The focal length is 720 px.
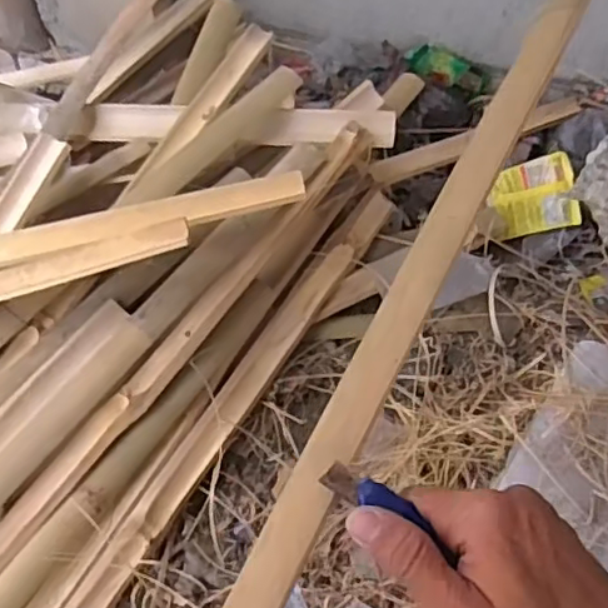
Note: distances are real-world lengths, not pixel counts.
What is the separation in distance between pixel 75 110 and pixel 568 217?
0.640m

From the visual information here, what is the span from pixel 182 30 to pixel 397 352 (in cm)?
83.9

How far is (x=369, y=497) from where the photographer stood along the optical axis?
12.24 inches

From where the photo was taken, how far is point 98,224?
2.582 ft

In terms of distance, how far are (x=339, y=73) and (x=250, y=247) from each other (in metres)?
0.442

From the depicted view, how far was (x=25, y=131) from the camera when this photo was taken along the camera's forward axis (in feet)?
3.030

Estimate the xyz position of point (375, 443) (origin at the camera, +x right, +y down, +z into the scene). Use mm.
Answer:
(84, 165, 805)

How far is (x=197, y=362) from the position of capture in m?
0.784

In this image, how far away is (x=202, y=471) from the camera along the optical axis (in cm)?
77.5

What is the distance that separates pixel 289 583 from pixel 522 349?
67.0 cm

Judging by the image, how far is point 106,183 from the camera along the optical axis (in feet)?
2.885

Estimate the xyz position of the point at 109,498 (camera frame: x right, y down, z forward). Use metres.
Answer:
(-0.202, 0.209, 0.738)

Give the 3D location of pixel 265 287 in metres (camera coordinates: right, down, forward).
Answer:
(-0.042, -0.010, 0.853)

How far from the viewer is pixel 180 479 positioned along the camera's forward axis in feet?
2.517

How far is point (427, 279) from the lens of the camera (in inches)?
14.91

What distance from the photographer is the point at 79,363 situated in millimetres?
765
